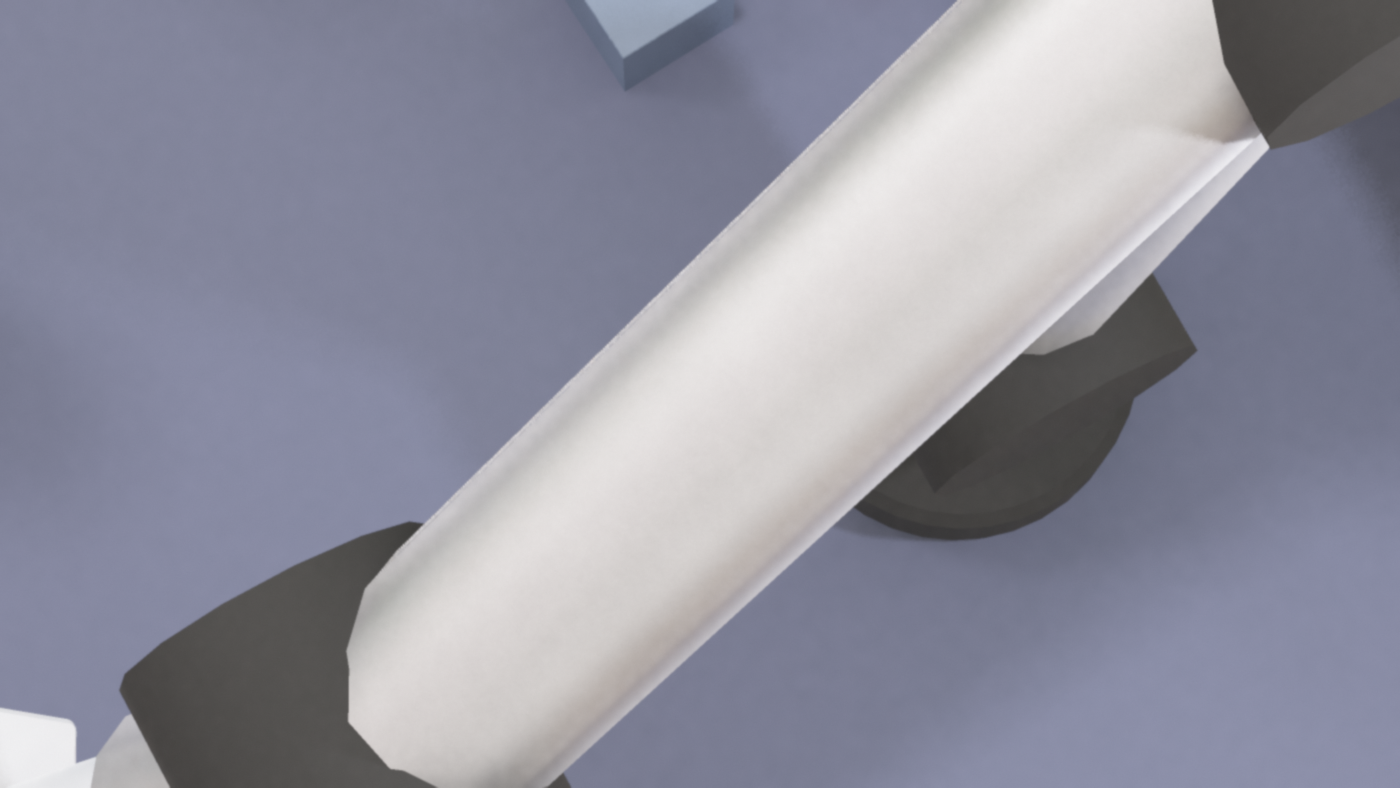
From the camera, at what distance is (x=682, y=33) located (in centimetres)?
126.9

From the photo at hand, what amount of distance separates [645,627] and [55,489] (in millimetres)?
410

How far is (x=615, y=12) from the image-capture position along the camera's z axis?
1255 mm

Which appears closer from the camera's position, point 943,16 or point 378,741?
point 943,16

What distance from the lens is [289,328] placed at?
1280 mm

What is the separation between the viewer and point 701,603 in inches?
35.85

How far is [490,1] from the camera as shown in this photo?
51.17 inches

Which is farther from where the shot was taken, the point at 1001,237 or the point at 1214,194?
the point at 1214,194

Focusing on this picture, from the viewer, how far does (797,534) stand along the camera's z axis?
35.52 inches

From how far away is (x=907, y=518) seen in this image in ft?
4.064

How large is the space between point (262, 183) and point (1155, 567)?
0.317 metres

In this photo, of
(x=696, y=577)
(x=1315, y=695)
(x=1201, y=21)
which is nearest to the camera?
(x=1201, y=21)

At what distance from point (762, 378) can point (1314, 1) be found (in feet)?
0.515

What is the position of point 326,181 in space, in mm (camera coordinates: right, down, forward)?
(-123, -70, 1289)

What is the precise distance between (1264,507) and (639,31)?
0.254 meters

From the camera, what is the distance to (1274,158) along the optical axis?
129.2 cm

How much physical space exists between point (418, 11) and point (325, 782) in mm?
425

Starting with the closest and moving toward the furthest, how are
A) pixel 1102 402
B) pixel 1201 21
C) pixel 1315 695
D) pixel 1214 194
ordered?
pixel 1201 21
pixel 1214 194
pixel 1102 402
pixel 1315 695

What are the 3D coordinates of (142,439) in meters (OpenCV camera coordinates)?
(-0.181, 0.015, 1.273)

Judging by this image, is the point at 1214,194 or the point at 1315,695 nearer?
the point at 1214,194

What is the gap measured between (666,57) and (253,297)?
156 millimetres

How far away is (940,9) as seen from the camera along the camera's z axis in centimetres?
130.0

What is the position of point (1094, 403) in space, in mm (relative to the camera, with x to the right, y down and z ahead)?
(113, 3, 1128)
